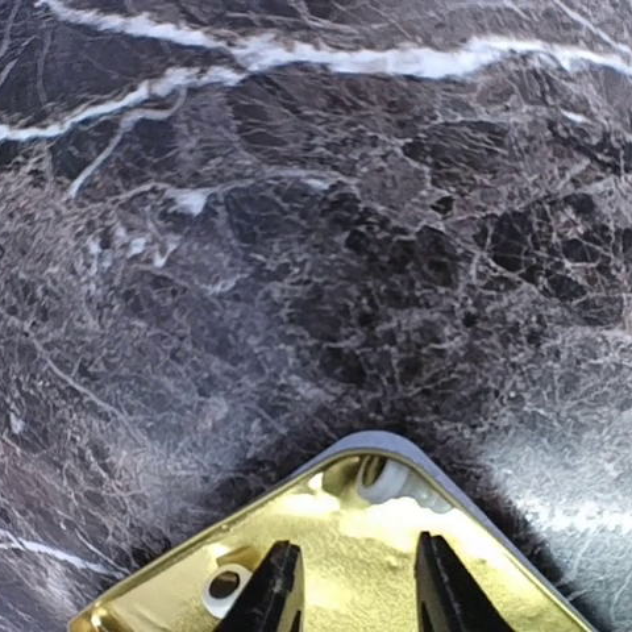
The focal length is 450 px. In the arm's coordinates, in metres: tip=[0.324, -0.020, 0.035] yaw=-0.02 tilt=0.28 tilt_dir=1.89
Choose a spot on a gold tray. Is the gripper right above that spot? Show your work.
Gold tray: pixel (356, 543)
Where the gripper would land: (366, 515)
Gap right in the image ≈ -0.004 m
Gap up in the image ≈ -0.011 m
Image right, in the arm's axes = (cos(yaw), sin(yaw)) = (cos(-0.02), sin(-0.02)) = (1.000, -0.020)
Image up, in the arm's axes = (-sin(yaw), cos(yaw)) = (0.020, 1.000)
Move = gap right × image right + gap up × image up = -0.004 × (1.000, -0.020) + (-0.011) × (0.020, 1.000) = (-0.004, -0.011) m
Goal = tip + move = (0.324, -0.020) + (-0.004, -0.011) = (0.320, -0.031) m
Distance to move = √((-0.004)² + (-0.011)²) = 0.012 m
Lined up (within 0.02 m)? 0.012 < 0.02, so yes
